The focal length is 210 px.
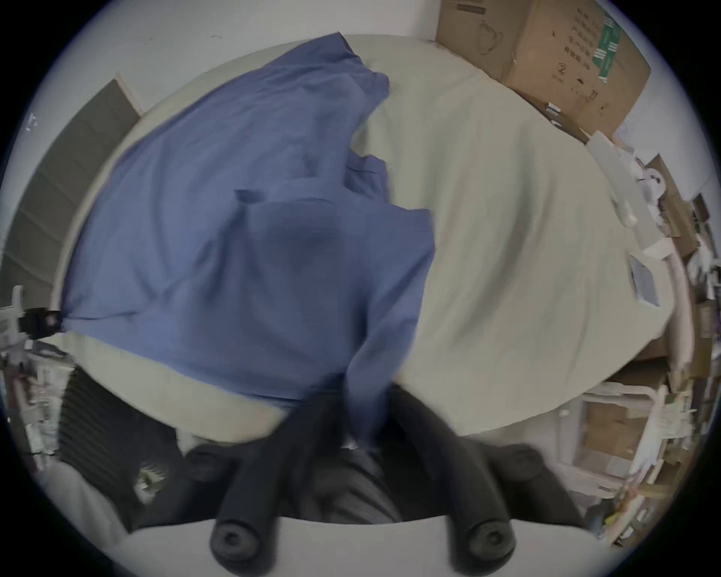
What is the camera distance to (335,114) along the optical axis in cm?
17.4

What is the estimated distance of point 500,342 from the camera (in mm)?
122

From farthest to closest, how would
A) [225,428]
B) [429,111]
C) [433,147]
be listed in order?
[429,111]
[433,147]
[225,428]

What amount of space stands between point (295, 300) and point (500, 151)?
0.250m

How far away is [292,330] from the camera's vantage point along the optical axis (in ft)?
0.406

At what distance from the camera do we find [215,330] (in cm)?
12.1

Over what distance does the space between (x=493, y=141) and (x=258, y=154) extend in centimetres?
25.0

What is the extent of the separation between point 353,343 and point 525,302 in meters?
0.125

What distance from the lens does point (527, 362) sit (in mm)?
119

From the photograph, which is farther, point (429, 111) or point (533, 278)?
point (429, 111)

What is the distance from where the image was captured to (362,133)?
0.535 feet

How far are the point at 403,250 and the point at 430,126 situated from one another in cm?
15.6

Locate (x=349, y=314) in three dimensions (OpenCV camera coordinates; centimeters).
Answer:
(-0.7, 1.5, 12.5)

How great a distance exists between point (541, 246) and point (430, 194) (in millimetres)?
105

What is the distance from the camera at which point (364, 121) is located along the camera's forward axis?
169 mm

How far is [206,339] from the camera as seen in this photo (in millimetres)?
118

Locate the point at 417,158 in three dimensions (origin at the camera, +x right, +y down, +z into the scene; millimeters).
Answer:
(48, -110, 155)

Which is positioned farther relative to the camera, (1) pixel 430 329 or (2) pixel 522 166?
(2) pixel 522 166

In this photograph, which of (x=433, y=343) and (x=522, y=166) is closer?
(x=433, y=343)

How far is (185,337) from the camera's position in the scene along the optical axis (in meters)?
0.116

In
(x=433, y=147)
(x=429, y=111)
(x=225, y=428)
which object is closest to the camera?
(x=225, y=428)

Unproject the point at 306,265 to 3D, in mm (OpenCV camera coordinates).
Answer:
(-34, -15, 132)

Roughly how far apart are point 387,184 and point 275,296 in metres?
0.112
